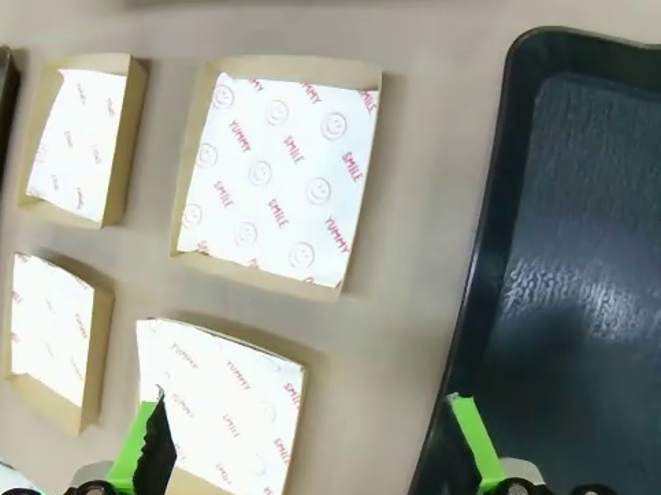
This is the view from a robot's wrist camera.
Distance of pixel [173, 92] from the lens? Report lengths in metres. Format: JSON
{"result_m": 0.37}
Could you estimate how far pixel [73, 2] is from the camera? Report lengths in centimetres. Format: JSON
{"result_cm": 43}
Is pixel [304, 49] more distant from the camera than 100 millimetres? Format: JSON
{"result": true}
